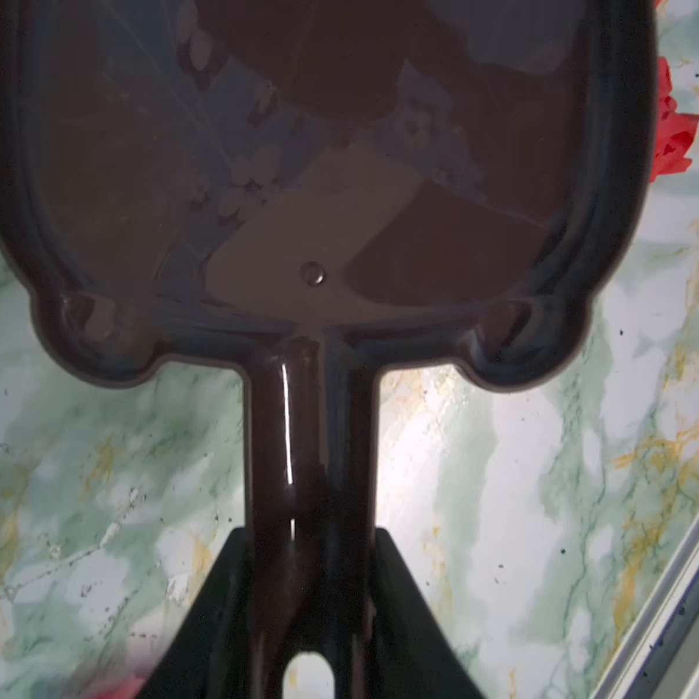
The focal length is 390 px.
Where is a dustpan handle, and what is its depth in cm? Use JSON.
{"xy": [311, 389], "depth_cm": 8.7}
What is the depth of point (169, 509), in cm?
16.5
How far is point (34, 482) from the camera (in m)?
0.157
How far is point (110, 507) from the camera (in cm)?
16.1
